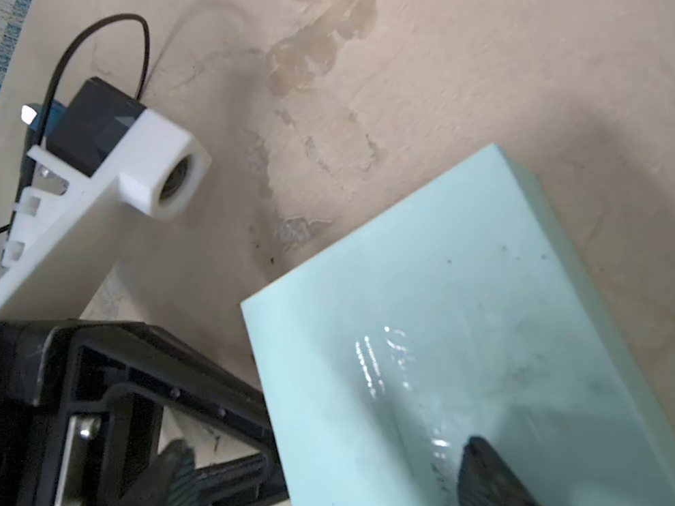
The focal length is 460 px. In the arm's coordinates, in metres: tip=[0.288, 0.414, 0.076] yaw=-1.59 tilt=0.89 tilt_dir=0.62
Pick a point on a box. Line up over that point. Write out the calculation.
Box: at (422, 335)
Spot straight below the gripper: (387, 443)
Error right in the picture ≈ 0.012 m
Error up in the picture ≈ 0.025 m
Picture right, in the arm's axes = (cos(yaw), sin(yaw)) = (cos(-1.59), sin(-1.59)) = (-0.019, -1.000)
Picture up, in the arm's axes = (-sin(yaw), cos(yaw)) = (1.000, -0.019)
Move = error right × picture right + error up × picture up = 0.012 × (-0.019, -1.000) + 0.025 × (1.000, -0.019) = (0.025, -0.012) m
New position = tip + move = (0.288, 0.414) + (0.025, -0.012) = (0.313, 0.402) m
Length of the move = √(0.025² + (-0.012)²) = 0.028 m
Lined up before the move (within 0.02 m)? 0.028 ≥ 0.02, so no
